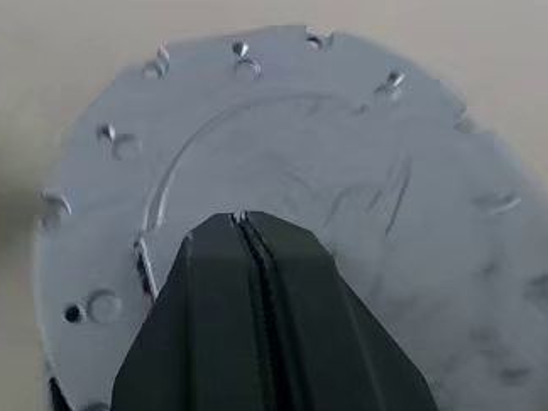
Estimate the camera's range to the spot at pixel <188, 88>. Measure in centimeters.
Approximately 11.4 centimeters.
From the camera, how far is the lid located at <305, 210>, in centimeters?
I'd say 10.7 centimeters.
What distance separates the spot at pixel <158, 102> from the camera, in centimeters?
About 11.2 centimeters from the camera.
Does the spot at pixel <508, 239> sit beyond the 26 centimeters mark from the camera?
no
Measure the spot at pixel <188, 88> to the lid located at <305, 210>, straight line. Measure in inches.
Roughly 1.1 inches in a straight line.
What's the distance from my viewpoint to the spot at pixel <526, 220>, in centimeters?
Around 11.1 centimeters.
